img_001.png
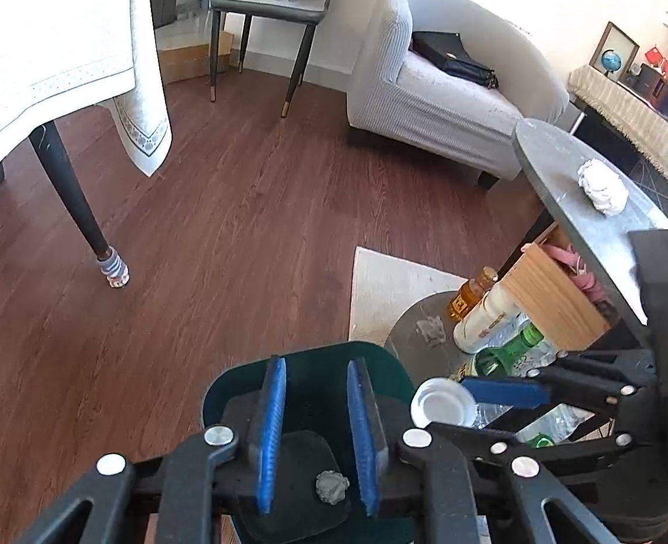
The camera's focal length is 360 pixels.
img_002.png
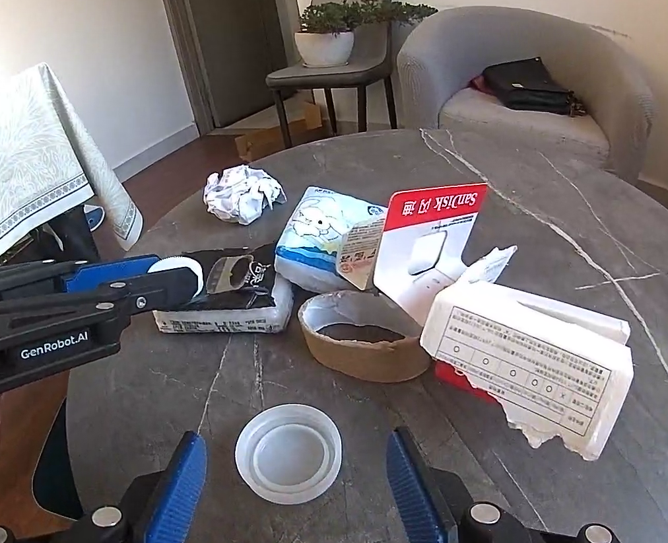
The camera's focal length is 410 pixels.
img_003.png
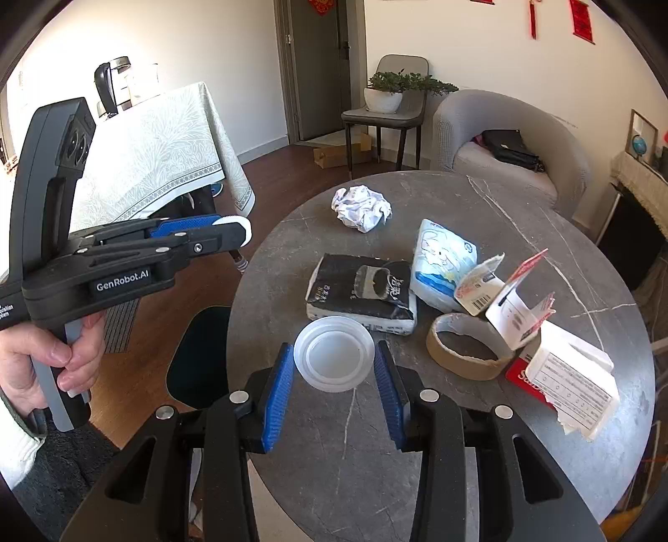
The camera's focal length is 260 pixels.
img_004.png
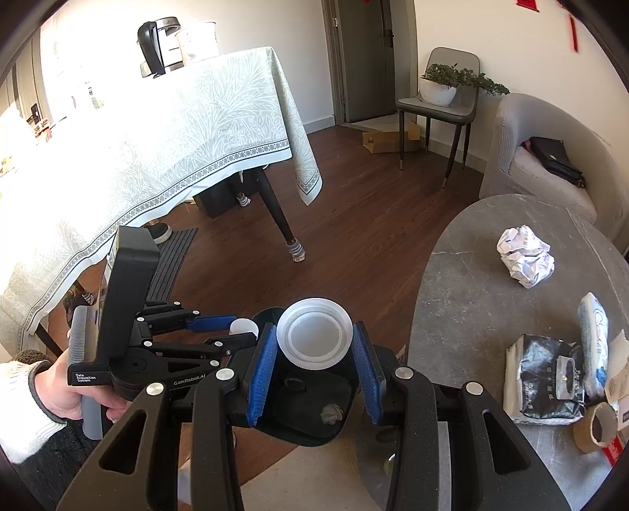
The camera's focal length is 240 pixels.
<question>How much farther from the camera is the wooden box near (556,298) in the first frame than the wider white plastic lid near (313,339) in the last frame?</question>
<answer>9.5 inches</answer>
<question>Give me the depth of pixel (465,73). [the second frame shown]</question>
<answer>47.9 inches</answer>
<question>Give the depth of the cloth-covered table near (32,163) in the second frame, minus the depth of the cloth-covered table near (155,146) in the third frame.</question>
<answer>4.3 inches</answer>
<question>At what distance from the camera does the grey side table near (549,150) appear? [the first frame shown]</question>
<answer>13.0 inches</answer>
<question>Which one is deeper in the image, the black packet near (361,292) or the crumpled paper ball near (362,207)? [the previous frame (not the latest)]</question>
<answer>The crumpled paper ball</answer>
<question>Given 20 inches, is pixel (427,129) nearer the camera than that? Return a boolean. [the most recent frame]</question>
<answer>False</answer>
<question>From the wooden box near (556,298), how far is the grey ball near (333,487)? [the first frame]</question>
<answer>16.5 inches</answer>
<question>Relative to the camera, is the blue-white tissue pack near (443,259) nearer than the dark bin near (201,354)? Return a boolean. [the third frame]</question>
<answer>True</answer>
